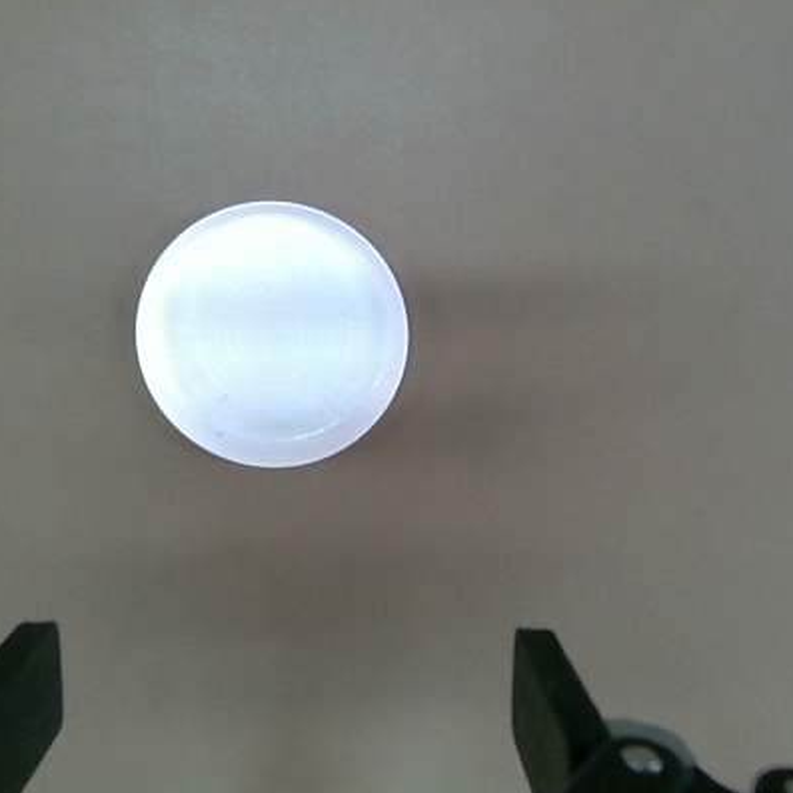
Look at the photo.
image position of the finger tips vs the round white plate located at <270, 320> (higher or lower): lower
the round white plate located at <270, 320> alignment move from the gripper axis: left 3.7 cm / up 4.7 cm
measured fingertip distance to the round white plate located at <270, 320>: 38.6 cm
